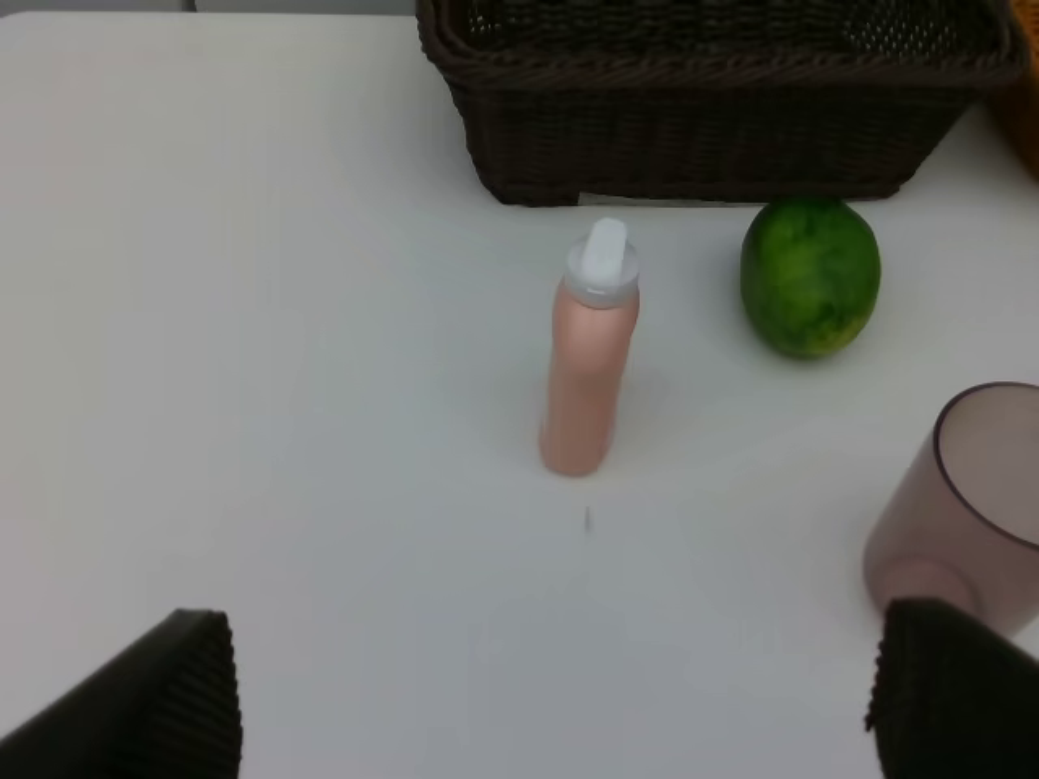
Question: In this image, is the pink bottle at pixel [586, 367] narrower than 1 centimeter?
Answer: no

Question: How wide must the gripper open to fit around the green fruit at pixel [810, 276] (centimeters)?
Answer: approximately 6.2 centimeters

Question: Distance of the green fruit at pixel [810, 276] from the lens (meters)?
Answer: approximately 0.442 meters

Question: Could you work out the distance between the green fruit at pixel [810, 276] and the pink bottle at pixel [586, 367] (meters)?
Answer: approximately 0.133 meters

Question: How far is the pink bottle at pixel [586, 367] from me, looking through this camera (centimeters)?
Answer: approximately 37.1 centimeters

